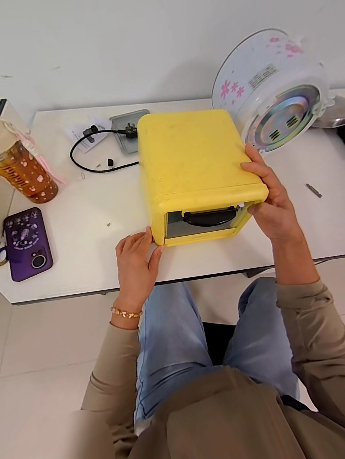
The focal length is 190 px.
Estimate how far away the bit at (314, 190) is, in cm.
48.0
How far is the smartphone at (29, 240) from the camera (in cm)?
40.9
